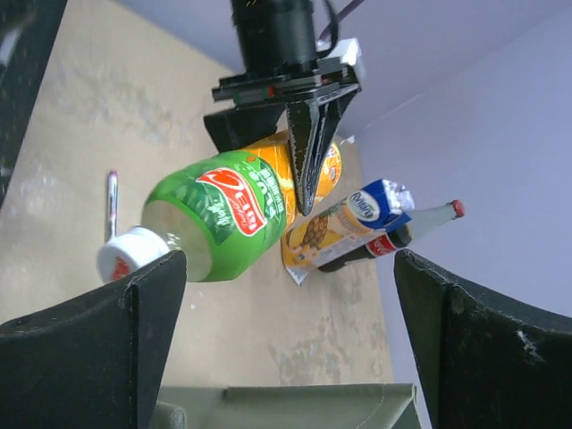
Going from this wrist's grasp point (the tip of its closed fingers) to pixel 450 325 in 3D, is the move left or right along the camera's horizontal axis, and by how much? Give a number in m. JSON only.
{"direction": "right", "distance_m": 0.045}

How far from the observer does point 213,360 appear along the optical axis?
1.559 ft

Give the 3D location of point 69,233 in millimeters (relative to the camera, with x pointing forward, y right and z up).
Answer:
(408, -262, -17)

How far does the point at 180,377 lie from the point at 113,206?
0.768ft

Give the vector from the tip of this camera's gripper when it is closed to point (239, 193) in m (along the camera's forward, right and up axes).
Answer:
(0.024, -0.025, 0.029)

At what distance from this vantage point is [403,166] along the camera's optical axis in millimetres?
863

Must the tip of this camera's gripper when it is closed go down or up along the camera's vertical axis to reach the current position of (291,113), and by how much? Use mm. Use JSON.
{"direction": "up", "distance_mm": 82}

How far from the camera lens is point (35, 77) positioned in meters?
0.446

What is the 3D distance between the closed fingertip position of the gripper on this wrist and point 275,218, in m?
0.050

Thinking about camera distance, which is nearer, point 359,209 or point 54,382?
point 54,382

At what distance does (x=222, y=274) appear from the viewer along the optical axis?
174mm

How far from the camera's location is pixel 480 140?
740 mm

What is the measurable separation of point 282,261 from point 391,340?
1.079 feet

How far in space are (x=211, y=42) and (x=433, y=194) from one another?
22.35 inches

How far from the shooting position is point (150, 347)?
0.371ft

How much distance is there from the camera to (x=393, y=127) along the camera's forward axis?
3.001 feet

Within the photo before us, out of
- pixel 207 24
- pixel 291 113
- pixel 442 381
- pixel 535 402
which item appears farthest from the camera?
pixel 207 24

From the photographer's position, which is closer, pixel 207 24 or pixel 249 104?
pixel 249 104

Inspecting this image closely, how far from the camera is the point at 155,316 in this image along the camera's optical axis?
0.384 feet

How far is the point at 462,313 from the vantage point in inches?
3.55

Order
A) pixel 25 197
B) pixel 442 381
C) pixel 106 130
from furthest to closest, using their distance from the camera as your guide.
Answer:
pixel 106 130
pixel 25 197
pixel 442 381

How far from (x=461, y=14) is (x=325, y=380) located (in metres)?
0.735

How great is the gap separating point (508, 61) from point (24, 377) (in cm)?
92.2

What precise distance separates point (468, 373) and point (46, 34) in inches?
24.28

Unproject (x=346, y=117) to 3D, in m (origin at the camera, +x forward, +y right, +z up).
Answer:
(0.932, 0.145, 0.270)

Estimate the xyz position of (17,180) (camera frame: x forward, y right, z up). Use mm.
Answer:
(391, -310, 44)

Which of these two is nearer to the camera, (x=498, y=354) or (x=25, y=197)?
(x=498, y=354)
